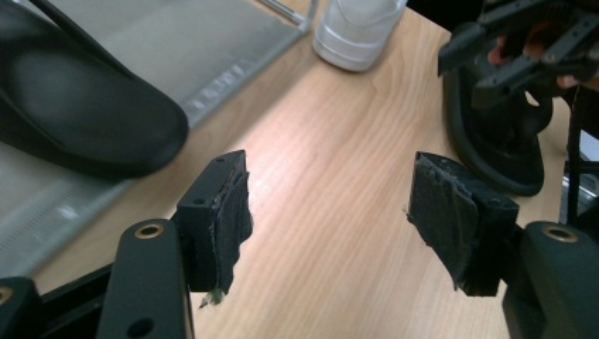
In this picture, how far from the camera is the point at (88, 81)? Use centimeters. 24.5 cm, roughly.
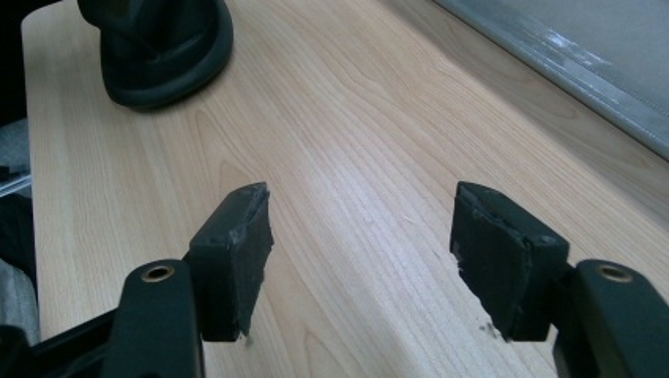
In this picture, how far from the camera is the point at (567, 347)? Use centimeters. 6.6 cm, roughly.
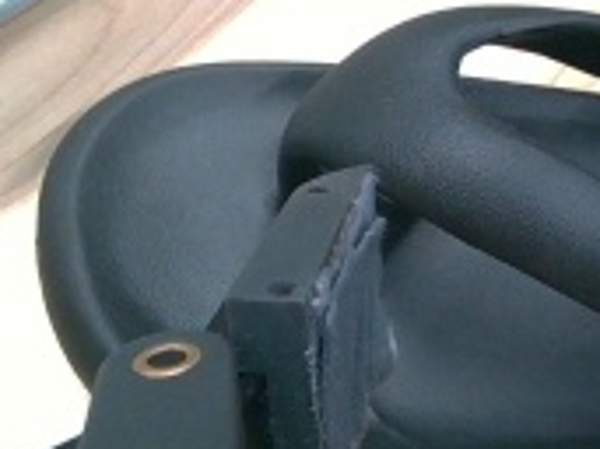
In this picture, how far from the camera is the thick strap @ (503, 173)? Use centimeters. 14.8 cm, roughly.
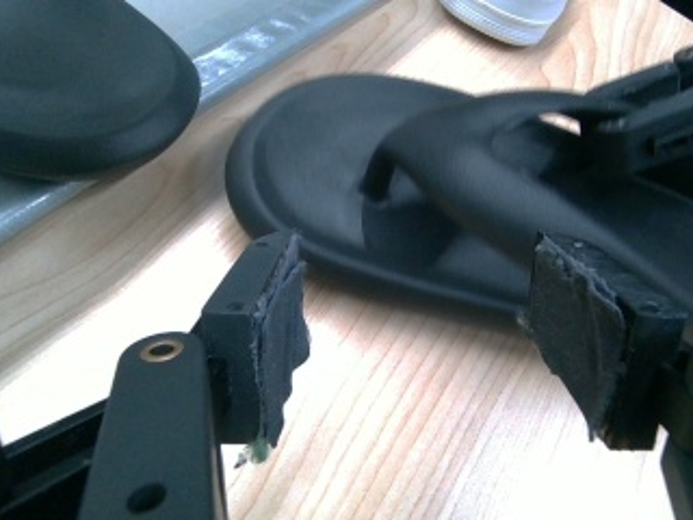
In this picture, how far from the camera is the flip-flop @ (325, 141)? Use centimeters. 20.5 cm, roughly.
